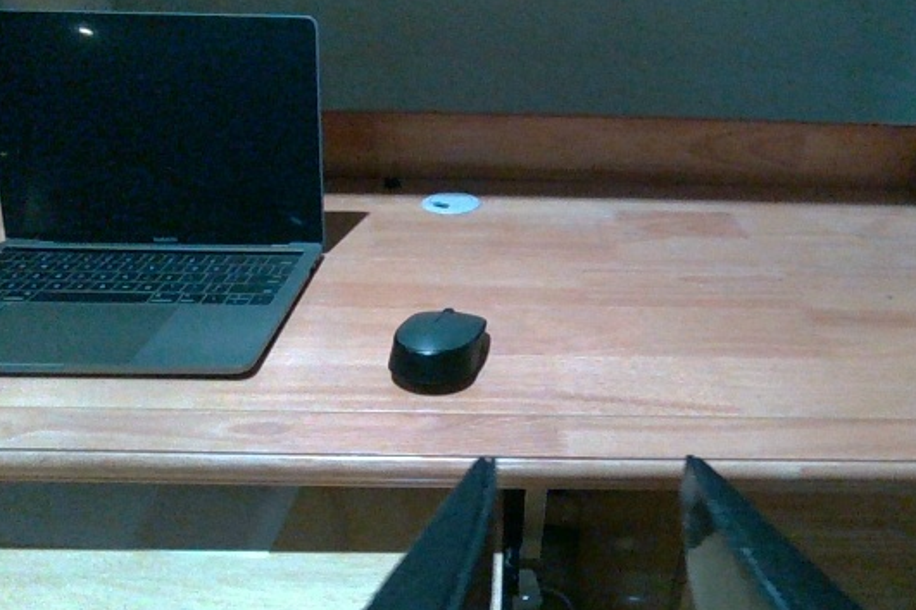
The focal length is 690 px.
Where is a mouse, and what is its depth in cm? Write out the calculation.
Location: (440, 348)
Edges: (394, 342), (484, 360)
Apparent size = sqrt((484 - 394)^2 + (360 - 342)^2) = 92 px
Physical size: about 6.2 cm
Depth = focal length * physical size / apparent size = 690 * 6.2 / 92 = 46.5 cm
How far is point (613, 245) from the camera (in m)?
0.67
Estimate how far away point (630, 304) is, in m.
0.57
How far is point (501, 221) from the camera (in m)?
0.72
